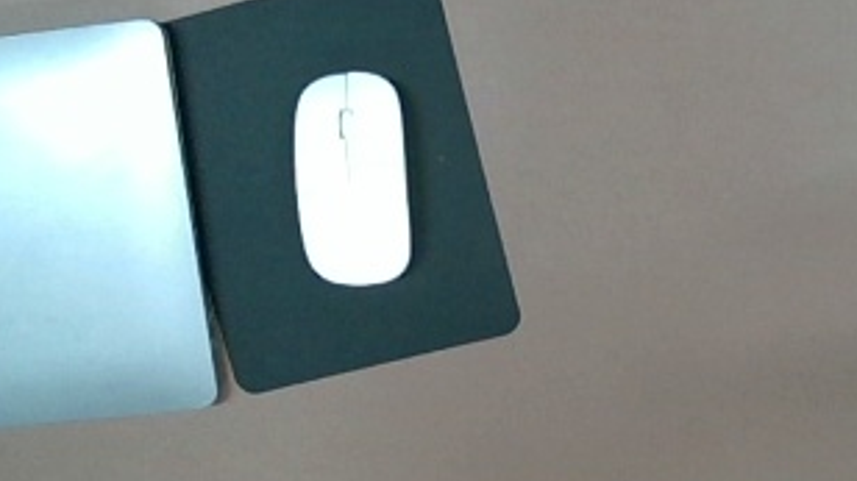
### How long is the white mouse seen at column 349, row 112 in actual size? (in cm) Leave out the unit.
11.2

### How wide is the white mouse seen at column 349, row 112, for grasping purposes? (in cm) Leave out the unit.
5.8

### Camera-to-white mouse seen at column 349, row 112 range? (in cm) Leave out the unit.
56.2

